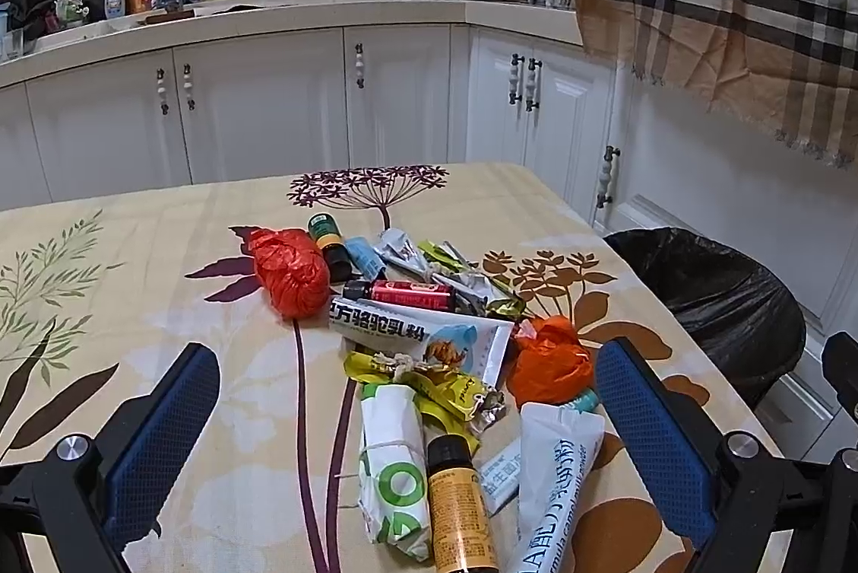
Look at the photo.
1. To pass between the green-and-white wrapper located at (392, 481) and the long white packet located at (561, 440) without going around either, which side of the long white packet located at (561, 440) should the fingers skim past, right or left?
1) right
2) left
2)
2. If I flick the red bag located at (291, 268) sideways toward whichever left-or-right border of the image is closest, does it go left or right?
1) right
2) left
2)
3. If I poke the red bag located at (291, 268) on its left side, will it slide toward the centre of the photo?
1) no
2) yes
2)
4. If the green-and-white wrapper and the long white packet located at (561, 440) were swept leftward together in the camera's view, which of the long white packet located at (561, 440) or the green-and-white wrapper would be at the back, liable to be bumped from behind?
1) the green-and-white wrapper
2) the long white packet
2)
